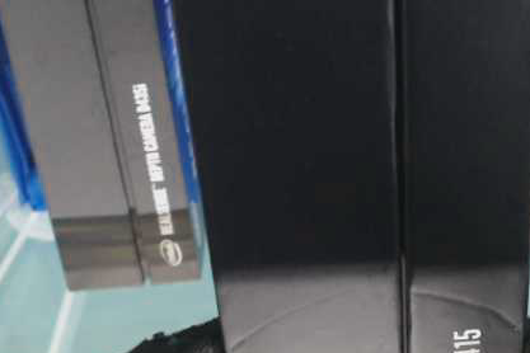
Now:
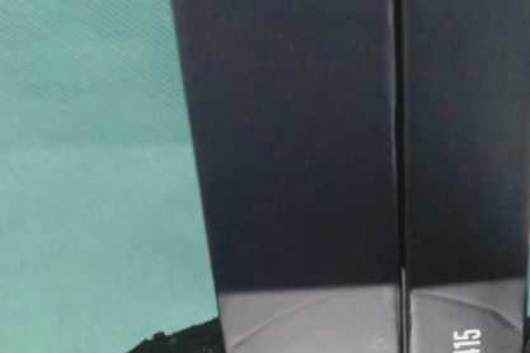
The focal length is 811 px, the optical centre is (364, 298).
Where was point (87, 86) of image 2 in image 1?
hidden
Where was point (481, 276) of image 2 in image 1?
moved
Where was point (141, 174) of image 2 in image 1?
out of view
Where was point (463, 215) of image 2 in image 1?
moved
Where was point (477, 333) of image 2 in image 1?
moved
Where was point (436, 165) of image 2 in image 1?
moved
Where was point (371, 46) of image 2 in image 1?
moved
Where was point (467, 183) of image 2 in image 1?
moved
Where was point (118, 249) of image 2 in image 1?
out of view
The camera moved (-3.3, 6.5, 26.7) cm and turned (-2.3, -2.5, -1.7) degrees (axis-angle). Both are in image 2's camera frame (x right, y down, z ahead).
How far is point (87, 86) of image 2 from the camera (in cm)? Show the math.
Match in image 1: hidden, so can't triangulate
Depth by eye ≈ 22.0 cm
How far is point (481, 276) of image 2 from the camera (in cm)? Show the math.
Match in image 1: it moved, so can't triangulate
Depth by eye ≈ 13.3 cm
